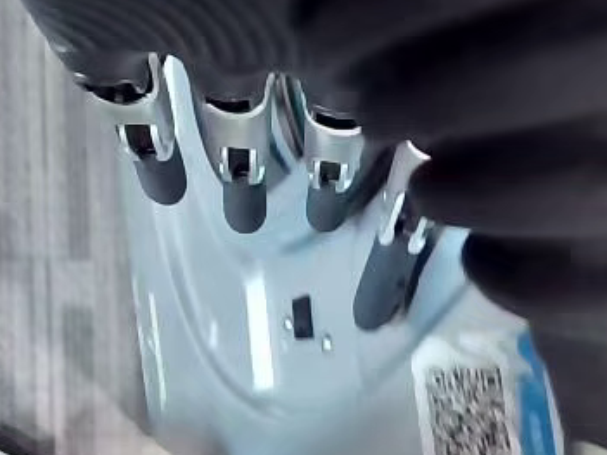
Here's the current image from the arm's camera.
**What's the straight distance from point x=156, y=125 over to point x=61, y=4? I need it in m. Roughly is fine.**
0.06

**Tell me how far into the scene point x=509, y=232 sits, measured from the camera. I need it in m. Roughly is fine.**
0.06

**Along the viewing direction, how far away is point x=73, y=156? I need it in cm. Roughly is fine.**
63

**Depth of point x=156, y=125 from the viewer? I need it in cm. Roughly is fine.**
14

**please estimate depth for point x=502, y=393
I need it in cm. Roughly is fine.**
11

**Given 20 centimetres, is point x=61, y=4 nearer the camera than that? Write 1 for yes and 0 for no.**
1

